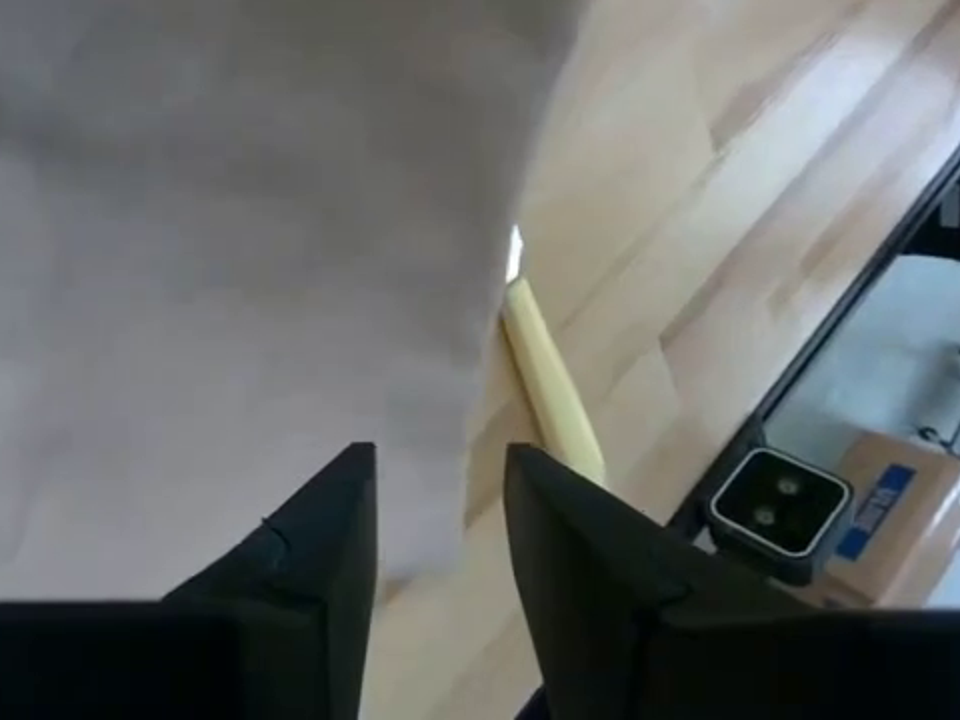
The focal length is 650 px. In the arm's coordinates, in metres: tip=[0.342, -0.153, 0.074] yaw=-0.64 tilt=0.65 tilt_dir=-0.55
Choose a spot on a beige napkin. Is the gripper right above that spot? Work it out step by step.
Beige napkin: pixel (189, 189)
Where the gripper would land: (263, 378)
Offset right in the picture ≈ -0.015 m
Offset up in the picture ≈ 0.046 m
Picture right, in the arm's axes = (cos(yaw), sin(yaw)) = (cos(-0.64), sin(-0.64)) = (0.802, -0.597)
Picture up, in the arm's axes = (-sin(yaw), cos(yaw)) = (0.597, 0.802)
Move = offset right × picture right + offset up × picture up = -0.015 × (0.802, -0.597) + 0.046 × (0.597, 0.802) = (0.015, 0.046) m
Target = tip + move = (0.342, -0.153) + (0.015, 0.046) = (0.357, -0.107) m
Distance to move = √(0.015² + 0.046²) = 0.048 m
Lined up (within 0.02 m)? 0.048 ≥ 0.02, so no
